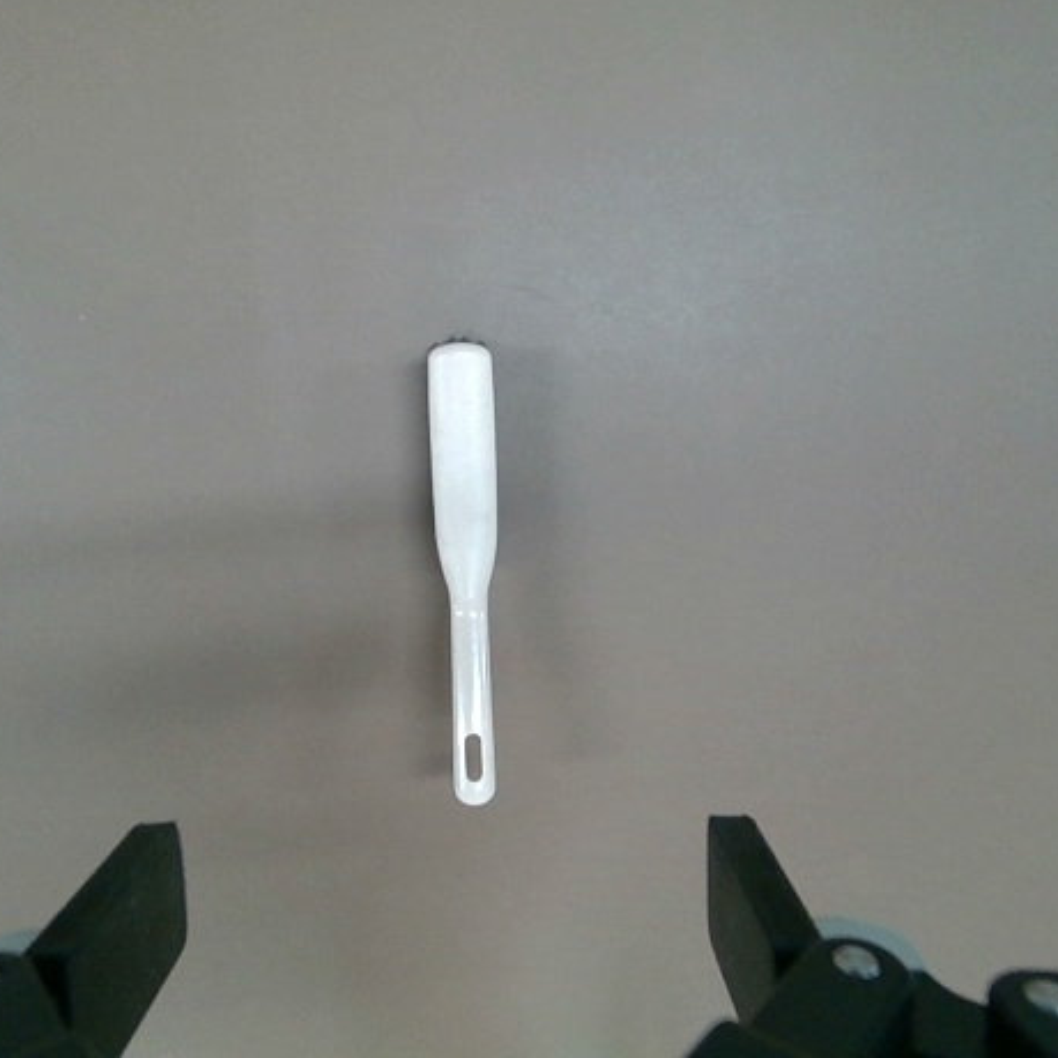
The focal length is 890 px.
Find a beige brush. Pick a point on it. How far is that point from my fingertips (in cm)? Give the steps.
Where the fingertips would meet: pixel (446, 833), depth ≈ 16.4 cm
Beige brush: pixel (461, 495), depth ≈ 53.7 cm
Forward = object depth - fingertip depth = 53.7 - 16.4 = 37.3 cm
Right of the fingertips ≈ -1.5 cm
Down from the fingertips ≈ -6.8 cm
Total distance = sqrt(forward^2 + right^2 + down^2) = sqrt(37.3^2 + (-1.5)^2 + (-6.8)^2) = 37.9 cm
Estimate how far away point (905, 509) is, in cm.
59.7
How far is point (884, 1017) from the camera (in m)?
0.09
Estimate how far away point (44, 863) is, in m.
0.62
